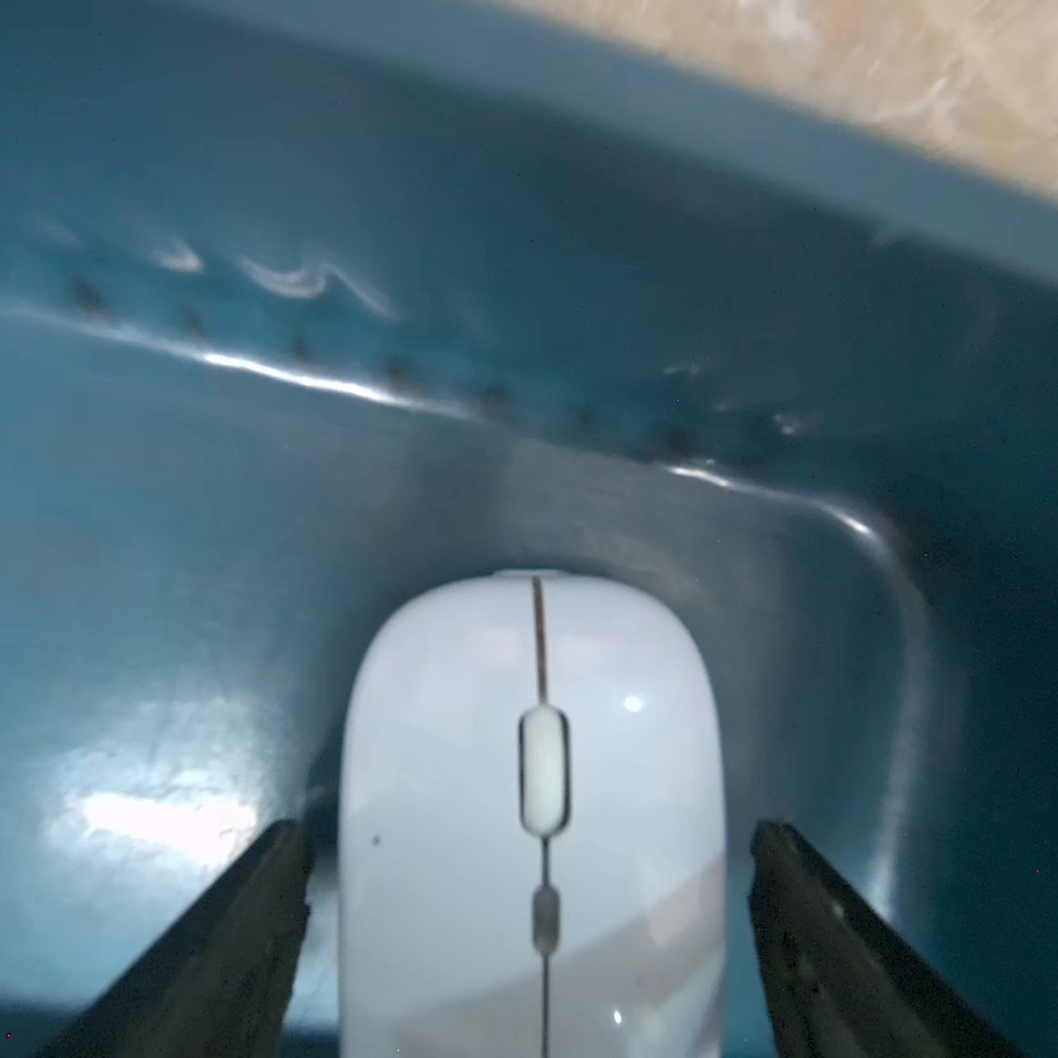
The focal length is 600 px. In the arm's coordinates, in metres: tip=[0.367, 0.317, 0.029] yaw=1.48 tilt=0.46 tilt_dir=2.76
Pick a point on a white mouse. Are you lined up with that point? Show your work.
White mouse: at (528, 777)
Spot straight below the gripper: (536, 863)
Error right in the picture: about -0.004 m
Error up in the picture: about 0.021 m
Picture right, in the arm's axes = (cos(yaw), sin(yaw)) = (cos(1.48), sin(1.48)) = (0.091, 0.996)
Picture up, in the arm's axes = (-sin(yaw), cos(yaw)) = (-0.996, 0.091)
Move = error right * picture right + error up * picture up = -0.004 * (0.091, 0.996) + 0.021 * (-0.996, 0.091) = (-0.021, -0.002) m
New position = tip + move = (0.367, 0.317) + (-0.021, -0.002) = (0.346, 0.315) m
Length of the move = sqrt((-0.021)^2 + (-0.002)^2) = 0.021 m
Lined up (within 0.02 m)? 0.021 >= 0.02, so no
